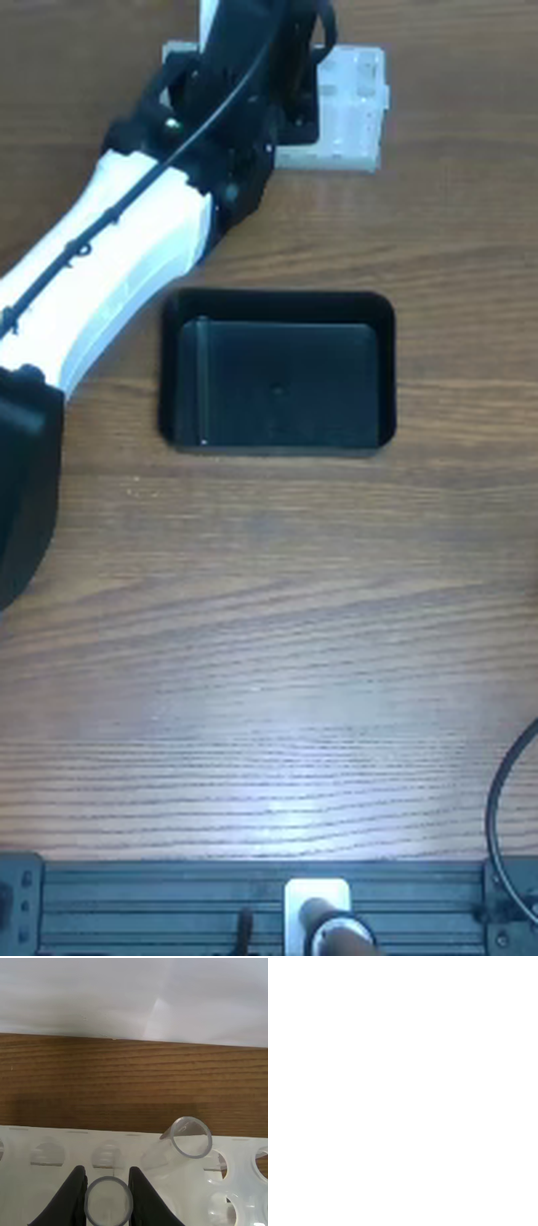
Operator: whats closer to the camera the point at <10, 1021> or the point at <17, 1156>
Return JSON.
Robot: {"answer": "point at <17, 1156>"}
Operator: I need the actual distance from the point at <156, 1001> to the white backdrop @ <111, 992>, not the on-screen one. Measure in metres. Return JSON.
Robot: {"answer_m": 0.045}
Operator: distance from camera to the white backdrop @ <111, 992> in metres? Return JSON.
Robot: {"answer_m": 0.223}
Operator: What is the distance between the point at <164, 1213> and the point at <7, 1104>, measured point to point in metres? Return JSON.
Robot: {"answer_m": 0.202}
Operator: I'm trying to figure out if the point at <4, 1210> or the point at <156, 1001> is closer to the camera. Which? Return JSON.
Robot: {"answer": "point at <4, 1210>"}
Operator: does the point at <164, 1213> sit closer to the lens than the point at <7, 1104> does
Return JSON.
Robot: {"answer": true}
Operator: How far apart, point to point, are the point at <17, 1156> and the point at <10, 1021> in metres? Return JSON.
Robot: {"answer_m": 0.185}
